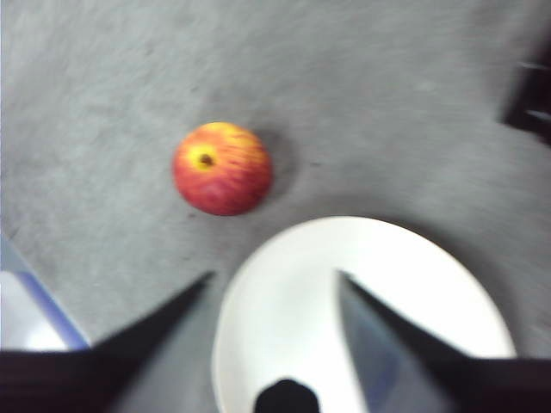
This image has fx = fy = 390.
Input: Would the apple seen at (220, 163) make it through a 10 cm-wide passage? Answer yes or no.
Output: Yes.
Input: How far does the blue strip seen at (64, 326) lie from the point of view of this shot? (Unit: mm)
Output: 367 mm.
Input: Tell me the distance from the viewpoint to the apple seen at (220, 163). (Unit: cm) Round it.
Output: 27 cm.
